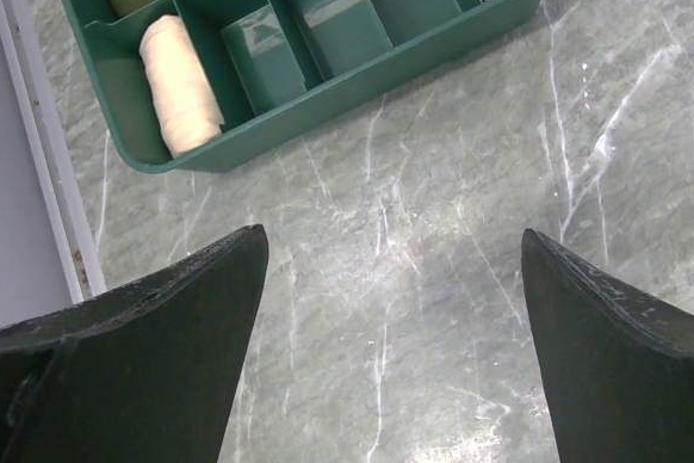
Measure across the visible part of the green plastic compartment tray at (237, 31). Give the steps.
Physical span ≈ 29.0 cm
Edge pixels: (74, 31), (507, 31)
Apparent span = 507 - 74 = 433 px
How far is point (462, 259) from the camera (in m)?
0.37
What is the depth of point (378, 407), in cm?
36.6
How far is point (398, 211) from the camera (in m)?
0.38
